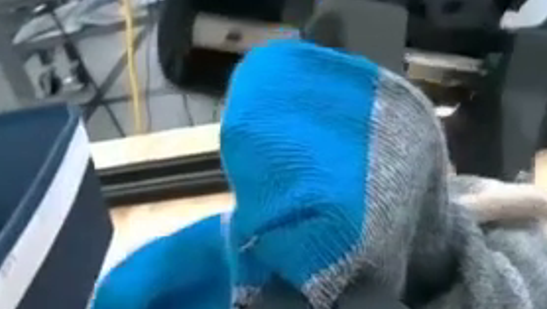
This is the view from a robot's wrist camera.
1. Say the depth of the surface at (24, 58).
Around 2.74 m
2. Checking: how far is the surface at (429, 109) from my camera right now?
Around 0.11 m
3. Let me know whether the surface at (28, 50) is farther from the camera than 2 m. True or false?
True
